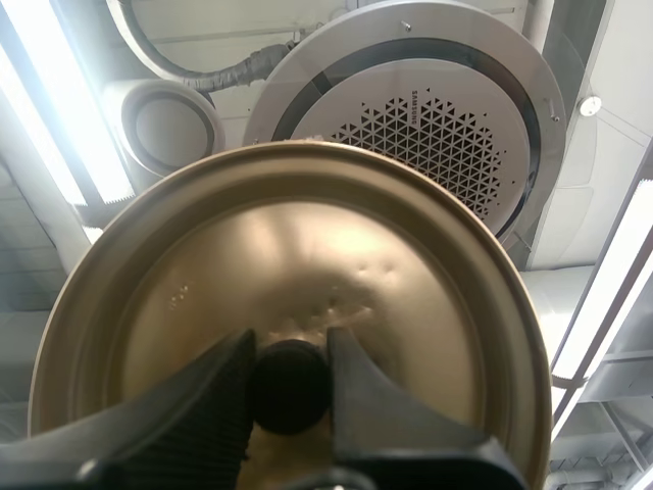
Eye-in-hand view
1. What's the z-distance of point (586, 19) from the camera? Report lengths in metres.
1.361
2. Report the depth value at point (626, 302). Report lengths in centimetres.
139.0
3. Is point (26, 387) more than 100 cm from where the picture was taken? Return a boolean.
true
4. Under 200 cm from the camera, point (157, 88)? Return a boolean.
true
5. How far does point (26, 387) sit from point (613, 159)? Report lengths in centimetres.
336.1
